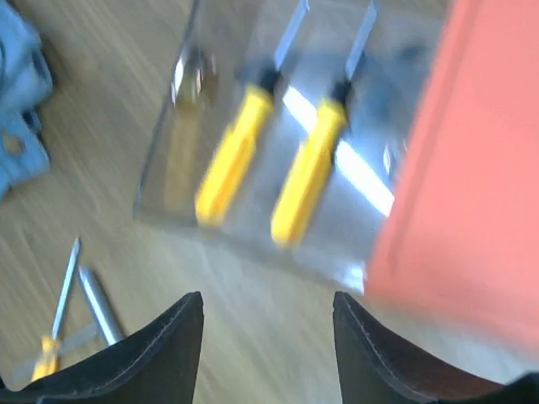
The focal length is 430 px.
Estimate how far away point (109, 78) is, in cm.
37.4
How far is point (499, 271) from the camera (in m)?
0.167
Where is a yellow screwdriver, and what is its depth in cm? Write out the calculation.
Location: (311, 165)
Edges: (279, 244), (377, 5)
Size in pixels = sqrt((377 - 279)^2 + (244 - 5)^2) = 258 px
True size: about 19.7 cm
Distance from the camera = focal length * true size / size in pixels = 430 * 19.7 / 258 = 32.8 cm
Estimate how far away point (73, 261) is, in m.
0.380
